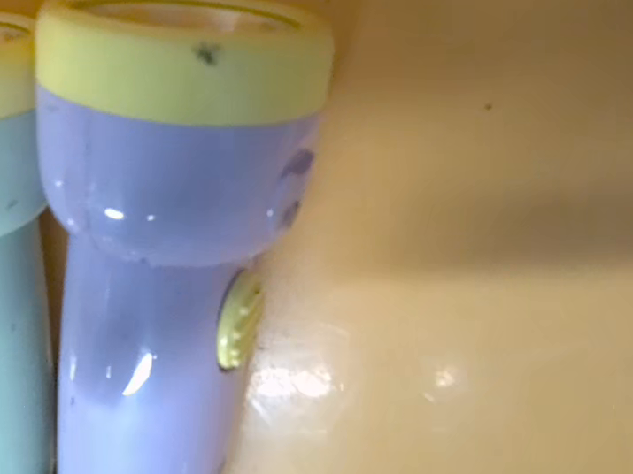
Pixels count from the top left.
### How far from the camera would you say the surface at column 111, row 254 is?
8.8 cm

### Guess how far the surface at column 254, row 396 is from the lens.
14.6 cm

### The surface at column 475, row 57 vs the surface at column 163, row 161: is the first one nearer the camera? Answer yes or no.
no

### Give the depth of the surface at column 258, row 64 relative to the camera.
7.8 cm

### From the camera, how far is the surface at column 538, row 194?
12.4 cm

